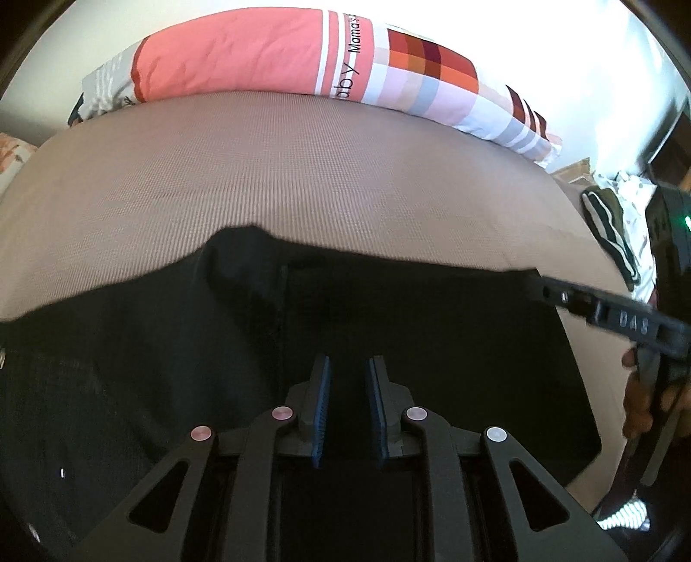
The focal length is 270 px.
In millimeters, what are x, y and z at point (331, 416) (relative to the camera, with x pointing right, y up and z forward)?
(-7, -58, 114)

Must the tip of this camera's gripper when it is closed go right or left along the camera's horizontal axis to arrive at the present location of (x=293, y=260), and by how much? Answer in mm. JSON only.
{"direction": "left", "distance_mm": 29}

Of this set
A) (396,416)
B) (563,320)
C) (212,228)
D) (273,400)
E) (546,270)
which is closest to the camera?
(396,416)

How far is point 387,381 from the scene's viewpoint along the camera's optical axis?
0.093 metres

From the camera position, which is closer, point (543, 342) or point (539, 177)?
point (543, 342)

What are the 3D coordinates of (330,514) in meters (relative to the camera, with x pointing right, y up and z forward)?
(-0.007, -0.100, 0.088)

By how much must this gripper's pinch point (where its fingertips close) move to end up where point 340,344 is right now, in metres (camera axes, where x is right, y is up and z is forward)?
(-0.003, 0.008, 0.004)

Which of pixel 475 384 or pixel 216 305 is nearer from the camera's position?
pixel 216 305

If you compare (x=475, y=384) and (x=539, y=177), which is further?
(x=539, y=177)

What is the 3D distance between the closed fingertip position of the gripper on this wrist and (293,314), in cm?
3.5

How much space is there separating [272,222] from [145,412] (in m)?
0.144

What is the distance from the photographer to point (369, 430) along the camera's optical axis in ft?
0.377

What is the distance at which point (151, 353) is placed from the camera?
101 millimetres

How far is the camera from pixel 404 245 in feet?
0.650

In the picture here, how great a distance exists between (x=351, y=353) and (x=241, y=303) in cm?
6.1

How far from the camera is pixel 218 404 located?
101 millimetres

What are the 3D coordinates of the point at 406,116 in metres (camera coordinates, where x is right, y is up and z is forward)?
(0.100, 0.290, 0.360)

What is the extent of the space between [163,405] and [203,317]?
48 millimetres

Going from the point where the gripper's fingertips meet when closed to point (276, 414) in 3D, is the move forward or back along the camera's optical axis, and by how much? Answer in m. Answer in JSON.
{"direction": "back", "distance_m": 0.056}

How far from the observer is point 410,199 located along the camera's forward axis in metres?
0.234

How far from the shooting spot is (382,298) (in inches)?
6.05

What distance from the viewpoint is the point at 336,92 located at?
0.312m

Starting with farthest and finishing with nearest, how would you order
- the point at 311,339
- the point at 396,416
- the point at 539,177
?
the point at 539,177 > the point at 311,339 > the point at 396,416

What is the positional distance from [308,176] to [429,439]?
0.702 feet

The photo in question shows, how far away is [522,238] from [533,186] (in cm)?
23.7

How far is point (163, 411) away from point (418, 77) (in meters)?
0.469

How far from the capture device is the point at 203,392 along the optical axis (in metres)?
0.101
